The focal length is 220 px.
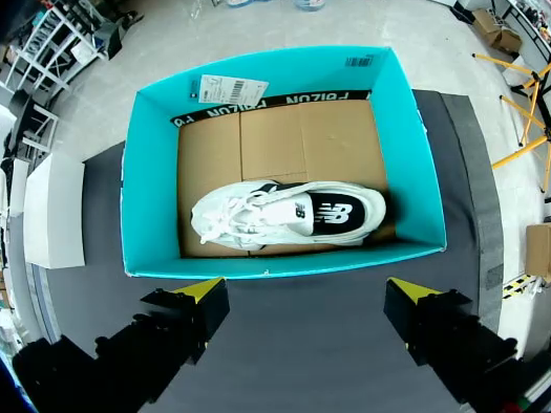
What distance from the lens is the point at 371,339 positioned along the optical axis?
32.3 centimetres

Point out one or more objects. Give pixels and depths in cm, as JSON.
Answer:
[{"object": "teal shoebox", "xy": [150, 183], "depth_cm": 32.3}, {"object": "brown cardboard liner", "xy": [272, 147], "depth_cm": 38.7}, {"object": "paper tag", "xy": [227, 91], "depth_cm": 32.8}]

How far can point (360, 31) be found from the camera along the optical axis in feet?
4.090

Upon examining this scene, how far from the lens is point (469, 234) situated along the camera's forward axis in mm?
310

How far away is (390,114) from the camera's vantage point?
0.282 m

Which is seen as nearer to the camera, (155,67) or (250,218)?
(250,218)

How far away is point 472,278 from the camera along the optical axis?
0.973 feet

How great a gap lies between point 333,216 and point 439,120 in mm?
330

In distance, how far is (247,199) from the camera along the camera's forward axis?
29.4cm

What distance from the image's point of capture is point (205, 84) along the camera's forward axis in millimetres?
299

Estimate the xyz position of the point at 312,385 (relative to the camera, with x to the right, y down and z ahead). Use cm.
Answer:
(5.7, 35.7, 32.9)

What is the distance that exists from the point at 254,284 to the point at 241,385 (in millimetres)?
245

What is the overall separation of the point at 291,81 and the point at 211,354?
20.98 inches

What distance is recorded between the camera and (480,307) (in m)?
0.283

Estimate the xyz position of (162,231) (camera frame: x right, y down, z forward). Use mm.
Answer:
(-196, 42, 343)

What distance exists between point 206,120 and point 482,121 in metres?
1.815

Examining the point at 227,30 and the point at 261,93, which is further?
the point at 227,30

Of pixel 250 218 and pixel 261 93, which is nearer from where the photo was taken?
pixel 250 218
